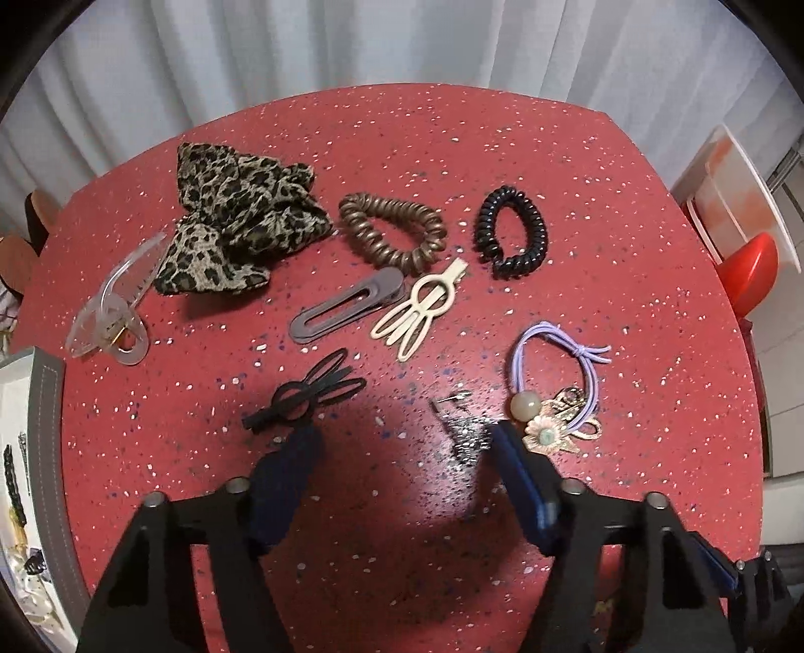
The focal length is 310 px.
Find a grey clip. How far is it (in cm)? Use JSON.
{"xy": [347, 312], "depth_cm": 13.7}
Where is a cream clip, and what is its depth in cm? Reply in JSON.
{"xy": [420, 314], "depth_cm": 13.6}
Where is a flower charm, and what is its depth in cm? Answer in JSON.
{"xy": [546, 435], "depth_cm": 11.2}
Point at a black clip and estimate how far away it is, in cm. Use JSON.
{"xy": [307, 395], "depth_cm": 12.5}
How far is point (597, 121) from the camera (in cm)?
24.2
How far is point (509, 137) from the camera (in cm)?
20.2
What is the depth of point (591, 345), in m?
0.139
